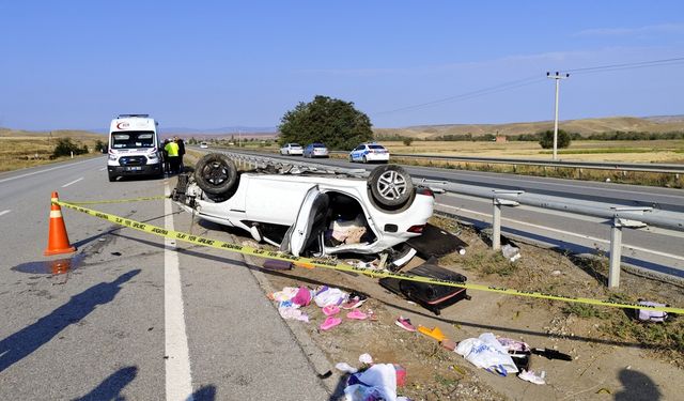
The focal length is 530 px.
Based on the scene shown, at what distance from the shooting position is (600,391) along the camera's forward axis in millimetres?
4016

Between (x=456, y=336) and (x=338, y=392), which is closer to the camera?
(x=338, y=392)

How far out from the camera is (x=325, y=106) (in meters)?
70.2

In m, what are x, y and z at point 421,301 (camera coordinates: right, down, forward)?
(0.84, 1.06, 5.63)

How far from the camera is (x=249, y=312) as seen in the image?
496 centimetres

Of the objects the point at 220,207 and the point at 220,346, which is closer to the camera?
the point at 220,346

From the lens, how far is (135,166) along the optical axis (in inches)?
808

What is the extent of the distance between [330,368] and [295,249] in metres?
2.68

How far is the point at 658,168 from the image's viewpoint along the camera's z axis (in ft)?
65.2

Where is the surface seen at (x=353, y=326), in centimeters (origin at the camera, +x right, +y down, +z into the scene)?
(10, 110, 466)

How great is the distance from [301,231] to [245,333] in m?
2.04

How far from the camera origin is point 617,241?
521 cm

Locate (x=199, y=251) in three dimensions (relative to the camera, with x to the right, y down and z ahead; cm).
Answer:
(-200, 72, 746)

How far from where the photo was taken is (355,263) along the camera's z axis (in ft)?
23.4

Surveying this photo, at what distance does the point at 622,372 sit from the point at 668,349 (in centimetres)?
44

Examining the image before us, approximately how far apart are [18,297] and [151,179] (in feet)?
55.8

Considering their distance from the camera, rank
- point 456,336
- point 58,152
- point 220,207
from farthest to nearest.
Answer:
point 58,152, point 220,207, point 456,336

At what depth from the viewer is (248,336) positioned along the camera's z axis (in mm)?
4379

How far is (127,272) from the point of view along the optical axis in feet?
21.1

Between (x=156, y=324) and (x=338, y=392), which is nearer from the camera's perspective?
(x=338, y=392)

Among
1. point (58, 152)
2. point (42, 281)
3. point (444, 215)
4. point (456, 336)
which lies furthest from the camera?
point (58, 152)

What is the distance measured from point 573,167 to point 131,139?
19.0m

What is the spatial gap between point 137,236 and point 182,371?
5493 millimetres
